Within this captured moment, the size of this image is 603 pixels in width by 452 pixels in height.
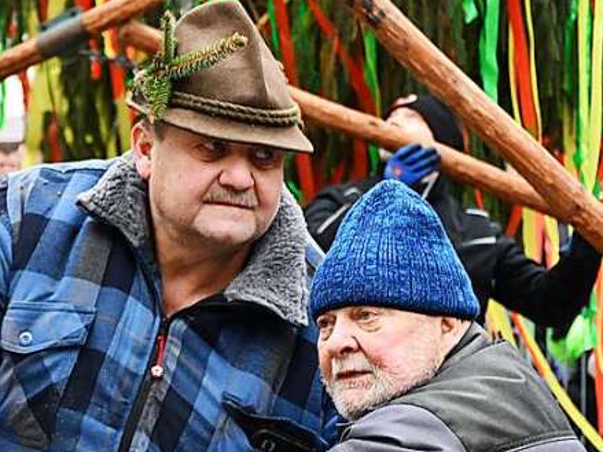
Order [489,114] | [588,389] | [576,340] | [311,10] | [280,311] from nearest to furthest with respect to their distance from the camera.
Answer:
[280,311] → [489,114] → [311,10] → [576,340] → [588,389]

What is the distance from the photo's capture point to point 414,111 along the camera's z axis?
6.44 metres

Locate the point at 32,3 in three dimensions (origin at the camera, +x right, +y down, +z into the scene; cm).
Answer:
(-88, -73, 735)

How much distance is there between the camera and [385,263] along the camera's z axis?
126 inches

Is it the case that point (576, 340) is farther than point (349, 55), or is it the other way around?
point (576, 340)

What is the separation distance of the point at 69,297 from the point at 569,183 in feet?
4.68

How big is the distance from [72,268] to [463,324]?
0.78 metres

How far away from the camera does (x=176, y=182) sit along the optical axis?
369 centimetres

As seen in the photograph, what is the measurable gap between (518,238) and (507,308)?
904 millimetres

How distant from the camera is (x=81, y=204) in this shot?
380 cm

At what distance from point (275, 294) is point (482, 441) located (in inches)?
27.7

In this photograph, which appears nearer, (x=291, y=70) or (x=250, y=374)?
(x=250, y=374)

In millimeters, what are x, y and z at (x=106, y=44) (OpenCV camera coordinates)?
(-630, -586, 7268)

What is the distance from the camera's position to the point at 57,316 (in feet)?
12.2

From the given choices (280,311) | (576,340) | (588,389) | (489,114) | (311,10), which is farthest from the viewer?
(588,389)

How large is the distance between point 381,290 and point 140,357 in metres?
0.63

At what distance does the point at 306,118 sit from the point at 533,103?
115cm

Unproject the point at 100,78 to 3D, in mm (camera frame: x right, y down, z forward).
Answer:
(-660, -484, 7397)

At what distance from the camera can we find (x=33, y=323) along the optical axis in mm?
3725

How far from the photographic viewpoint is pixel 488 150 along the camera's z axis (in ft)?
24.2

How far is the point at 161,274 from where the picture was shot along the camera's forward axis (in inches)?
149

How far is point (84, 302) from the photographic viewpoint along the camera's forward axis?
373 centimetres

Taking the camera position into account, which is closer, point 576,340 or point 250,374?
point 250,374
